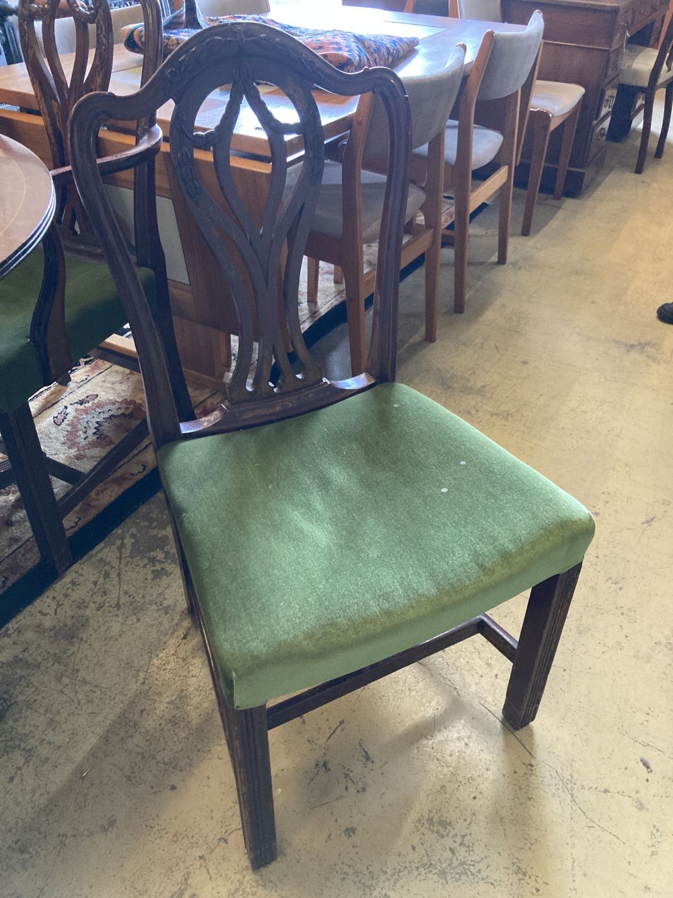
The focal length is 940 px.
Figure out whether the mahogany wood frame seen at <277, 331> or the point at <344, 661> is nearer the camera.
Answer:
the point at <344, 661>
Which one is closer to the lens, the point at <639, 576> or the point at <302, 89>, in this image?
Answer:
the point at <302, 89>
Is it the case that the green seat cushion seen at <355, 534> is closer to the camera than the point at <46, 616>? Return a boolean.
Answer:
true
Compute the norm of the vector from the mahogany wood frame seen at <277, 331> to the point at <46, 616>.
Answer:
0.595 m
